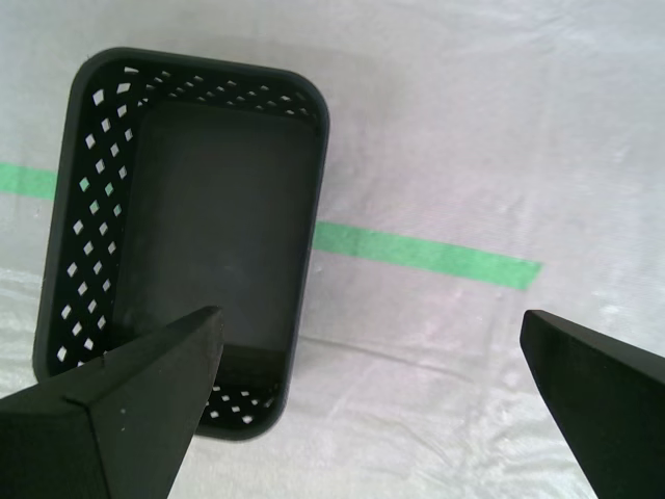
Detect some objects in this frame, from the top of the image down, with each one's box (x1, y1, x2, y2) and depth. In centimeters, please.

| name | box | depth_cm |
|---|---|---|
| black plastic basket | [33, 49, 328, 440] | 26.2 |
| green tape strip | [0, 163, 57, 200] | 26.8 |
| green tape strip | [314, 221, 541, 290] | 26.2 |

